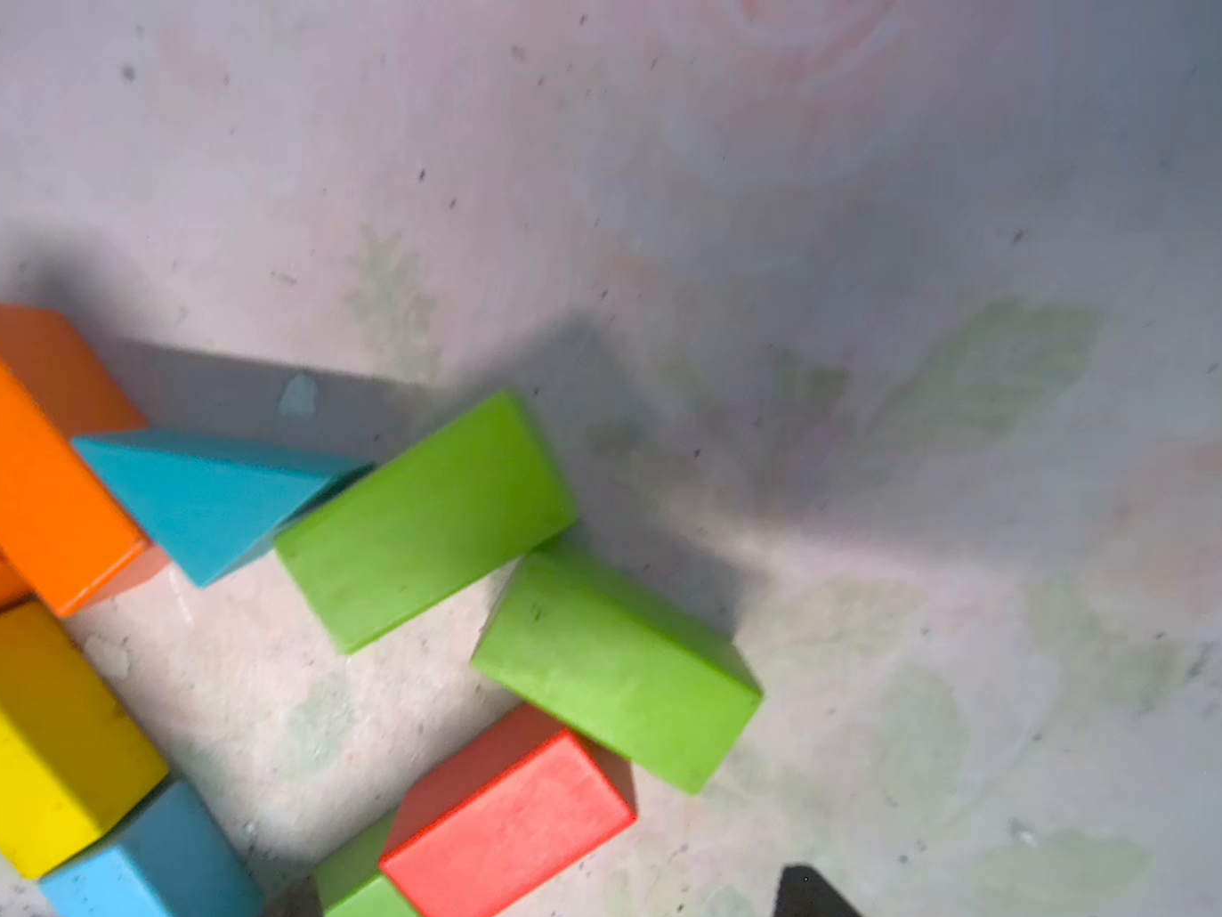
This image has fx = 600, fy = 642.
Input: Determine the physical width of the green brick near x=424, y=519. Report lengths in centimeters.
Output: 2.9 centimeters
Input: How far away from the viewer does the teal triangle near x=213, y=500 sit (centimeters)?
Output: I'd estimate 12.9 centimeters.
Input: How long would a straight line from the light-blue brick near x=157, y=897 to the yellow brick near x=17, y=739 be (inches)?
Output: That's roughly 2.0 inches.
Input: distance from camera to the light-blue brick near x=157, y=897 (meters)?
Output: About 0.158 meters from the camera.
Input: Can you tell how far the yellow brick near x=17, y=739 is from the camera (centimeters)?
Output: That's 14.8 centimeters.
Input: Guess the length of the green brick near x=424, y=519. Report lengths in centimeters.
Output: My estimate is 6.1 centimeters.
